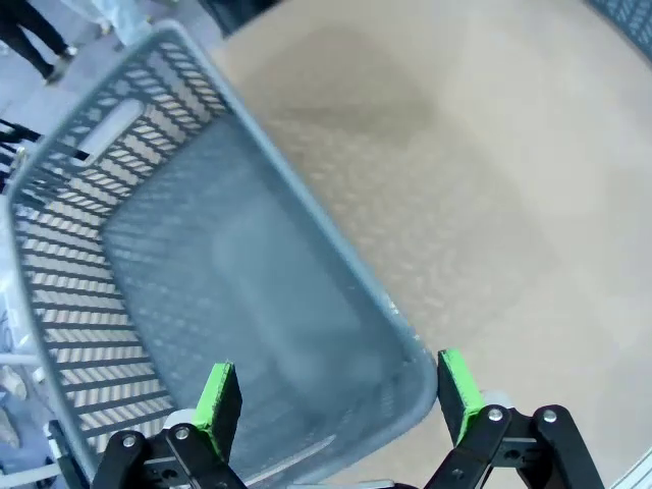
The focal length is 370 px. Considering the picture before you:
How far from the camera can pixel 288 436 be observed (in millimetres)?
274

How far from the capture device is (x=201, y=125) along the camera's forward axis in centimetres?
33.0

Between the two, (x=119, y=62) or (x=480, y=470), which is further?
(x=119, y=62)

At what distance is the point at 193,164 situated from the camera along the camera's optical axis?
0.338 meters

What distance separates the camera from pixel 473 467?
72mm

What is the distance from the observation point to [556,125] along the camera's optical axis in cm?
27.0

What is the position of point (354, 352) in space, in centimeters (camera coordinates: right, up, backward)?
(2.3, -8.2, -27.4)

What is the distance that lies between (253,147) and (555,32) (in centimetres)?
33.8

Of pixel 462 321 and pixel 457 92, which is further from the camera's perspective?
pixel 457 92

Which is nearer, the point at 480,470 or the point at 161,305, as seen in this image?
the point at 480,470

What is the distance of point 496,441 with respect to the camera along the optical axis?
0.079m

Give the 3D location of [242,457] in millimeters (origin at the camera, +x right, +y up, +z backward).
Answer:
(-71, -184, -278)

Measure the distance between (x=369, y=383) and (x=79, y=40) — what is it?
9.444 feet

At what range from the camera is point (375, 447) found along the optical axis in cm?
14.7

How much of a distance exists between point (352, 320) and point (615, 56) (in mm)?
389

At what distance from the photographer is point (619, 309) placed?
0.232 m

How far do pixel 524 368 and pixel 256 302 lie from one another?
0.732 ft

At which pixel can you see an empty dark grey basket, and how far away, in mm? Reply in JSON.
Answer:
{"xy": [204, 275], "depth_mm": 315}
